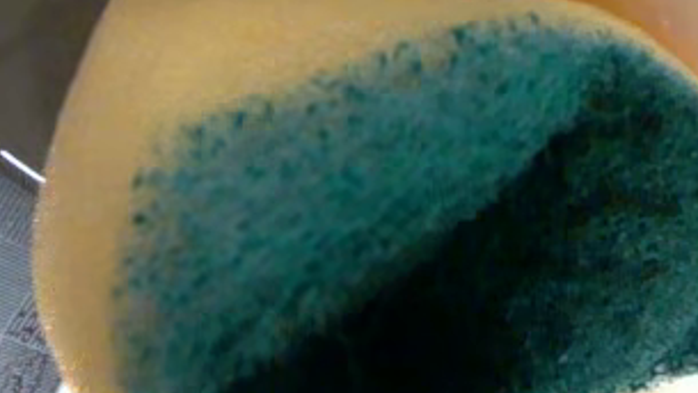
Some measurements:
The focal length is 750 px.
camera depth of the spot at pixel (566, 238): 7.1 cm
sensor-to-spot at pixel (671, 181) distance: 6.9 cm
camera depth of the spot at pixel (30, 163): 8.2 cm
